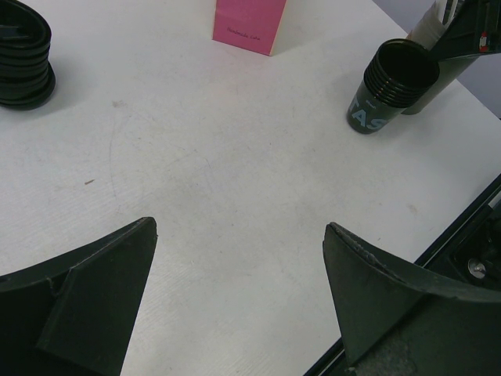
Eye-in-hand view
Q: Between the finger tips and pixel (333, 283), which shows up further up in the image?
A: the finger tips
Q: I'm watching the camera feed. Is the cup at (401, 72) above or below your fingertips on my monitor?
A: above
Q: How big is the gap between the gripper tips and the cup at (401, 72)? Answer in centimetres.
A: ~43.0 cm
